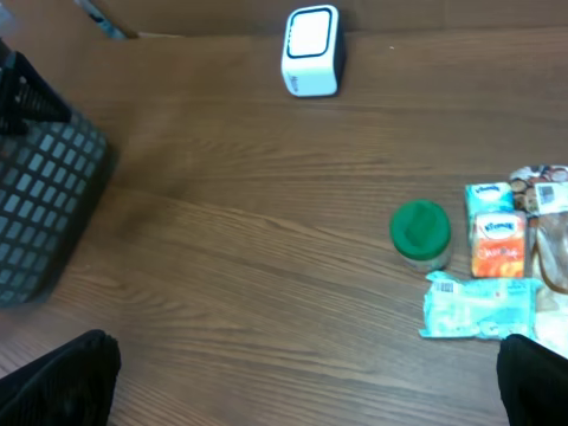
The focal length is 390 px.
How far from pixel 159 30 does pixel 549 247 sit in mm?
930

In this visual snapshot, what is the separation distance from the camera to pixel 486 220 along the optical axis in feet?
1.323

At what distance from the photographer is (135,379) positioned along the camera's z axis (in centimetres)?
57.8

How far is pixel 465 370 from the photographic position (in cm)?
41.0

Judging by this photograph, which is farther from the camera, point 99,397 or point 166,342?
point 166,342

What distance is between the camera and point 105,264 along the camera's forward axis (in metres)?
0.694

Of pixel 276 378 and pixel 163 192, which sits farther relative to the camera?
pixel 163 192

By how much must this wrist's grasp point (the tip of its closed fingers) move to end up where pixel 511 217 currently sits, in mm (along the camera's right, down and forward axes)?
(237, -30, 297)

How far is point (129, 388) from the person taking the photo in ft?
1.889

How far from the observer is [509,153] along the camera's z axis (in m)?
0.483

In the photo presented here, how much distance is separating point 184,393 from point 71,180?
1.365 ft

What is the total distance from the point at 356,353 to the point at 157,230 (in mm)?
396

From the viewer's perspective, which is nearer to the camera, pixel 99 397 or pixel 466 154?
pixel 99 397

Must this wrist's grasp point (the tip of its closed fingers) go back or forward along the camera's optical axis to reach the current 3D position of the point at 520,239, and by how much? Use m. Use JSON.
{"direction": "forward", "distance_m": 0.298}

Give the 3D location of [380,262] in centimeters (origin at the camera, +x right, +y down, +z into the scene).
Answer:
(12.7, 6.5, 49.8)

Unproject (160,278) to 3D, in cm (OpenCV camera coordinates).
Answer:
(-19.6, 10.5, 63.2)

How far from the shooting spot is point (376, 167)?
55.4cm

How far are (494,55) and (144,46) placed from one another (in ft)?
2.485

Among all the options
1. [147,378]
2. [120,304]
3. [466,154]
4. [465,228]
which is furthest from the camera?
[120,304]

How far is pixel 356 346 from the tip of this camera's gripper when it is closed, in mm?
404

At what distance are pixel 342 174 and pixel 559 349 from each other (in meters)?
0.343

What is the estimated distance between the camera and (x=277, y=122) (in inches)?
26.19

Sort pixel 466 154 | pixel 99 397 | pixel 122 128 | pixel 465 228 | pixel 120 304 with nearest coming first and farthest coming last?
pixel 99 397, pixel 465 228, pixel 466 154, pixel 120 304, pixel 122 128

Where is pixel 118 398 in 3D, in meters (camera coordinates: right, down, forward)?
(-0.239, 0.270, 0.577)

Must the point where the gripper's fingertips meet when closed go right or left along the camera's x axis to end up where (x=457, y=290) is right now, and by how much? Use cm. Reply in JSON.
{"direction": "right", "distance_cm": 18.9}

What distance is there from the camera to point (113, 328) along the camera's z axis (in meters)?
0.632

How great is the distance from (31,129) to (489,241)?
0.670 meters
